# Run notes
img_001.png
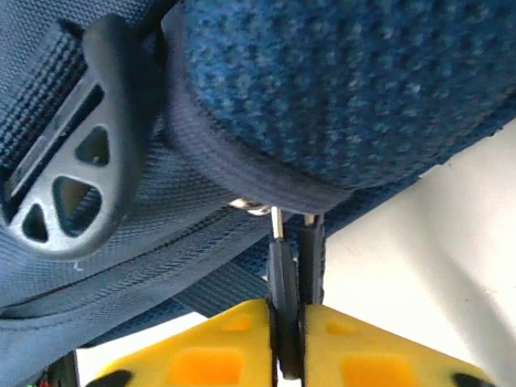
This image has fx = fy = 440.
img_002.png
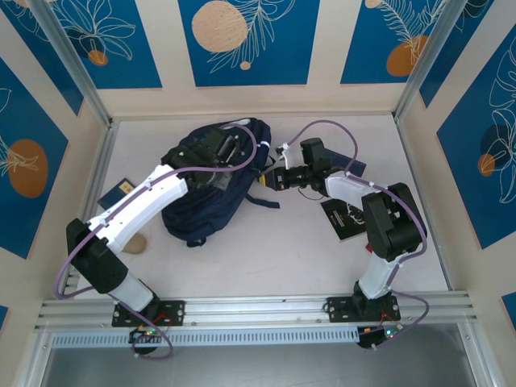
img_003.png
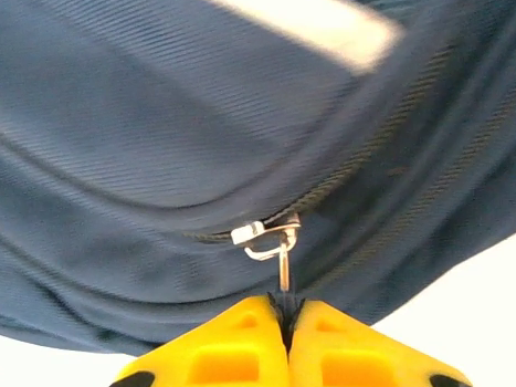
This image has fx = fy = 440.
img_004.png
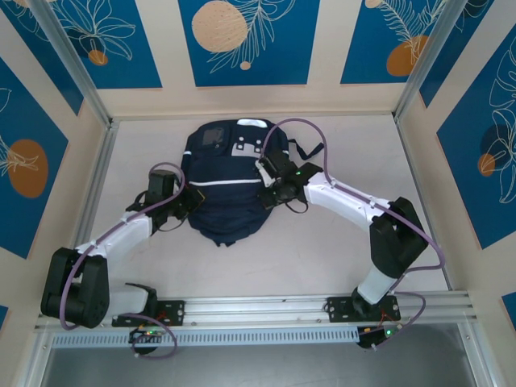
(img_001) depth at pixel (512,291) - 0.173 meters
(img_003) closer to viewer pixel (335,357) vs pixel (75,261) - pixel (335,357)
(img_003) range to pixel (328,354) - 0.072 meters
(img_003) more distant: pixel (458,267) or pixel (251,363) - pixel (458,267)
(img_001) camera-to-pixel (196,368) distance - 0.075 meters
